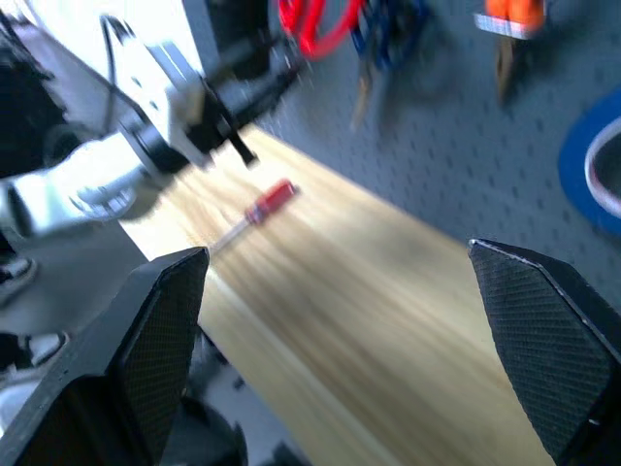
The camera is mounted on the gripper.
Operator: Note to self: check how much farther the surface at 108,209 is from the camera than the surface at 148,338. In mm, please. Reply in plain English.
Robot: Depth-wise, the surface at 108,209 exceeds the surface at 148,338 by 236 millimeters.
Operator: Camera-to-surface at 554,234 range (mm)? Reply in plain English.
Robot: Judging by eye, the surface at 554,234 is 375 millimeters from the camera.
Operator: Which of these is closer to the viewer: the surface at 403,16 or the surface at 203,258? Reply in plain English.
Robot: Looking at the surface at 403,16 and the surface at 203,258, what sits nearer the lens is the surface at 203,258.
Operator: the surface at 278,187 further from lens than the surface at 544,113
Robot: Yes.
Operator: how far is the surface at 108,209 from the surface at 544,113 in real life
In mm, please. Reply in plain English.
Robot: The 3D distance between the surface at 544,113 and the surface at 108,209 comes to 360 millimeters.
